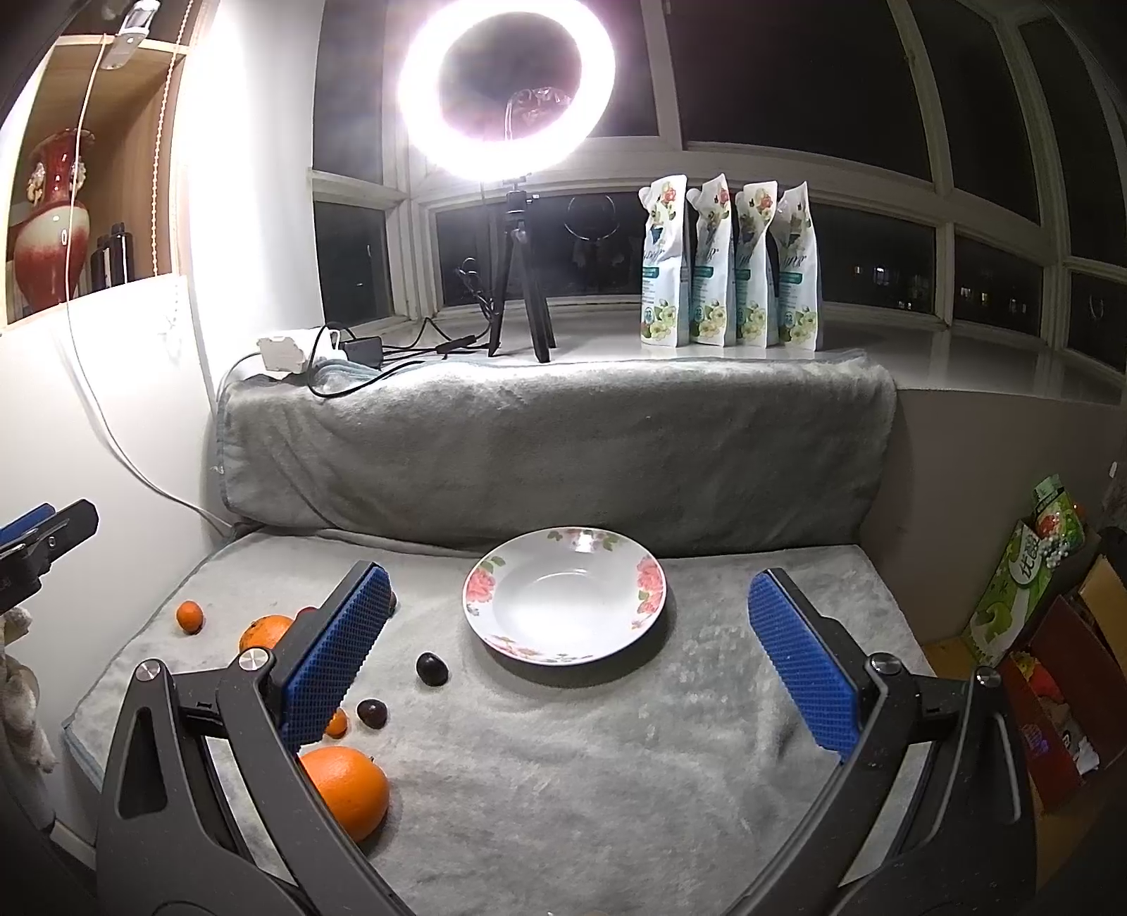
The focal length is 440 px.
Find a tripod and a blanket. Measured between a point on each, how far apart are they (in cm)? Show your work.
Tripod: pixel (518, 218), depth: about 46.0 cm
Blanket: pixel (549, 437), depth: about 40.8 cm
Gap across the image: about 26.4 cm
Depth gap = 46.0 - 40.8 = 5.2 cm
Straight-line distance = sqrt(gap across the image^2 + depth gap^2) = sqrt(26.4^2 + 5.2^2) = 26.9 cm
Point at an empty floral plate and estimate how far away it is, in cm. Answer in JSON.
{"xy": [564, 594], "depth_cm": 39.8}
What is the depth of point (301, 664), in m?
0.067
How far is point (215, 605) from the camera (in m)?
0.364
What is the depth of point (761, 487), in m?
0.405
